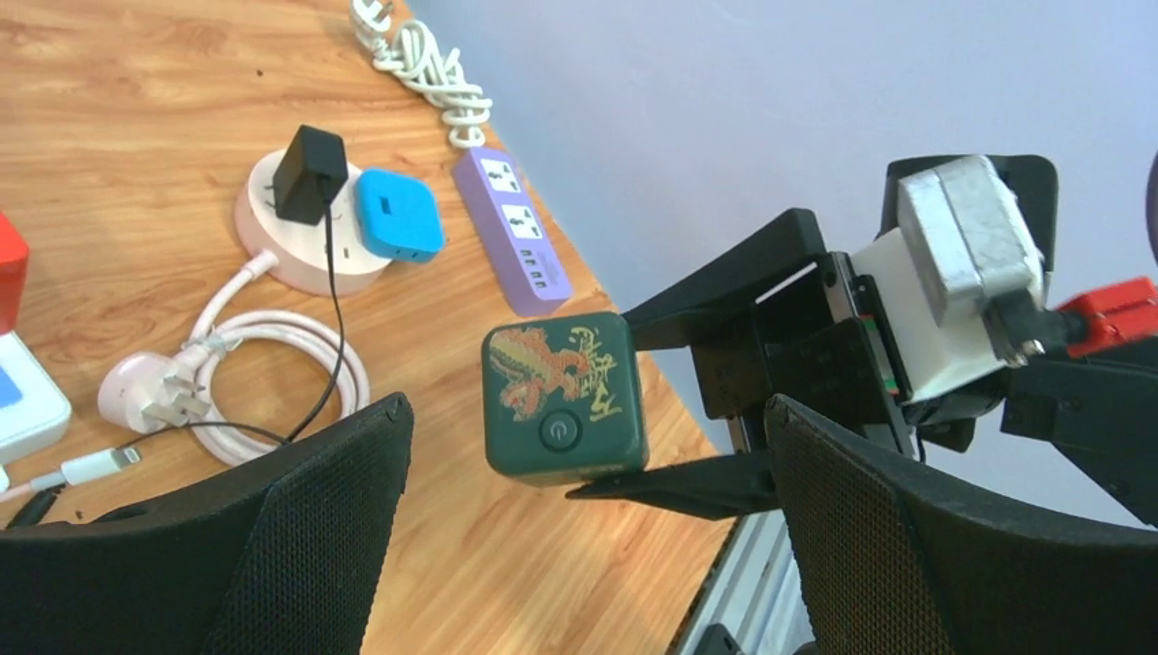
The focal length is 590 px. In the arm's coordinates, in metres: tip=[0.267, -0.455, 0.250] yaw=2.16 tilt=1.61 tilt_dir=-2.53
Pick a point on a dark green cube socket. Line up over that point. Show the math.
Dark green cube socket: at (560, 371)
Where the gripper would land: (276, 619)
Gap right in the image: about 0.020 m
Gap up in the image: about 0.046 m
Image right, in the arm's axes = (cos(yaw), sin(yaw)) = (cos(2.16), sin(2.16)) = (-0.556, 0.831)
Image up, in the arm's axes = (-sin(yaw), cos(yaw)) = (-0.831, -0.556)
Move = gap right * image right + gap up * image up = 0.020 * (-0.556, 0.831) + 0.046 * (-0.831, -0.556) = (-0.049, -0.009) m
Goal = tip + move = (0.267, -0.455) + (-0.049, -0.009) = (0.218, -0.464) m
Length of the move = sqrt((-0.049)^2 + (-0.009)^2) = 0.050 m
Lined up to begin with (within 0.02 m)? 0.050 >= 0.02, so no
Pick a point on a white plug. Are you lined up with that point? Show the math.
White plug: at (146, 399)
Where the gripper would land: (276, 619)
Gap right in the image: about -0.095 m
Gap up in the image: about 0.067 m
Image right, in the arm's axes = (cos(yaw), sin(yaw)) = (cos(2.16), sin(2.16)) = (-0.556, 0.831)
Image up, in the arm's axes = (-sin(yaw), cos(yaw)) = (-0.831, -0.556)
Move = gap right * image right + gap up * image up = -0.095 * (-0.556, 0.831) + 0.067 * (-0.831, -0.556) = (-0.003, -0.116) m
Goal = tip + move = (0.267, -0.455) + (-0.003, -0.116) = (0.264, -0.571) m
Length of the move = sqrt((-0.003)^2 + (-0.116)^2) = 0.116 m
Lined up (within 0.02 m)? 0.116 >= 0.02, so no
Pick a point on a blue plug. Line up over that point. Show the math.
Blue plug: at (396, 205)
Where the gripper would land: (276, 619)
Gap right in the image: about -0.029 m, after correcting for the viewing angle (in raw pixels, the point is right of the landing spot)
Gap up in the image: about 0.252 m
Image right, in the arm's axes = (cos(yaw), sin(yaw)) = (cos(2.16), sin(2.16)) = (-0.556, 0.831)
Image up, in the arm's axes = (-sin(yaw), cos(yaw)) = (-0.831, -0.556)
Move = gap right * image right + gap up * image up = -0.029 * (-0.556, 0.831) + 0.252 * (-0.831, -0.556) = (-0.193, -0.164) m
Goal = tip + move = (0.267, -0.455) + (-0.193, -0.164) = (0.074, -0.619) m
Length of the move = sqrt((-0.193)^2 + (-0.164)^2) = 0.253 m
Lined up to begin with (within 0.02 m)? 0.253 >= 0.02, so no
